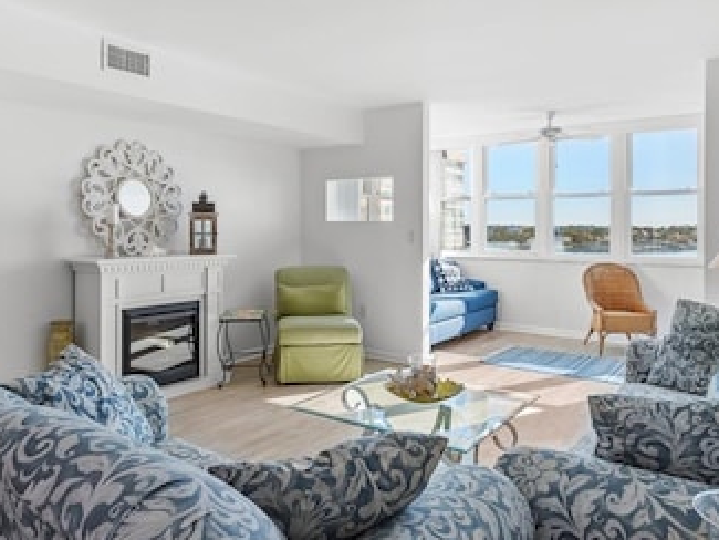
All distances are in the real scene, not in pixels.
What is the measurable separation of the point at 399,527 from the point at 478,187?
21.2 feet

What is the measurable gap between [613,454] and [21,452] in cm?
128

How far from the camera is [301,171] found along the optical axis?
614 cm

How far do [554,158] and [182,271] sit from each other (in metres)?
4.37

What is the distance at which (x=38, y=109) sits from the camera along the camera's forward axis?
4.02 m

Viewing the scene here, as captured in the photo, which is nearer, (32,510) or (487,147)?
(32,510)

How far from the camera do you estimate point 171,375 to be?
4.52m

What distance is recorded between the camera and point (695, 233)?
242 inches

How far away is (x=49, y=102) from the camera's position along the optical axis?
12.7 feet

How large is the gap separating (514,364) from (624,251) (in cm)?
202

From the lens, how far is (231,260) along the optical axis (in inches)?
200

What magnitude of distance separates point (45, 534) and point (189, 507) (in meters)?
0.24

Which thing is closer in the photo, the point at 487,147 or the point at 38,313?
the point at 38,313

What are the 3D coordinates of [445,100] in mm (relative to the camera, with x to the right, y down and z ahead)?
(758, -1518, 5335)

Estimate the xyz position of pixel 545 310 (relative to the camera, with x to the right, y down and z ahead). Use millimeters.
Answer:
(2057, 431, 6875)

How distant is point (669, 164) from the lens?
20.4ft

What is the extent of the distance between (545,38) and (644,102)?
2.45 meters

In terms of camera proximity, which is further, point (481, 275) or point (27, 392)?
point (481, 275)

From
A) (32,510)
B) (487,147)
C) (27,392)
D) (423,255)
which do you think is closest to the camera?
(32,510)

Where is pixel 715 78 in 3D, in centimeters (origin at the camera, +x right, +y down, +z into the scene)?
(238, -130, 407)

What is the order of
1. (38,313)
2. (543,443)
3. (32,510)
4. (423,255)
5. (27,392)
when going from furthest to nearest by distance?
(423,255), (38,313), (543,443), (27,392), (32,510)

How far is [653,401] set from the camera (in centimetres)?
150

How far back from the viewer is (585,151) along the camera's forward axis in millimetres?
6663
